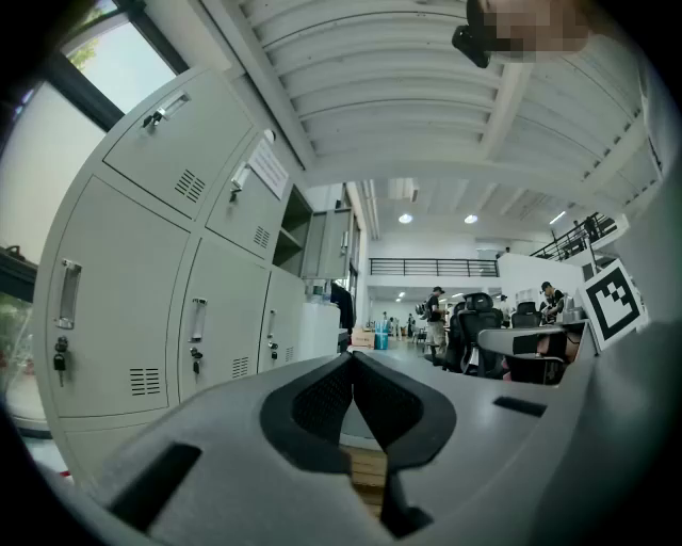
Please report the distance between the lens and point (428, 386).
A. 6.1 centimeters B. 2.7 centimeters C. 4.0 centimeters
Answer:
A
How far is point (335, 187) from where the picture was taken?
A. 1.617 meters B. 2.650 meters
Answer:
B
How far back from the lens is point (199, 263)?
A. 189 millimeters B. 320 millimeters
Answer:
B
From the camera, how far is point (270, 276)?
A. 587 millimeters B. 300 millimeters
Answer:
A
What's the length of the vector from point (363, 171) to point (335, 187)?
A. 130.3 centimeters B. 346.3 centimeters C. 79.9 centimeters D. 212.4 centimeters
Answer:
A
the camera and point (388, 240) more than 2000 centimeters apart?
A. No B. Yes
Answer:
A
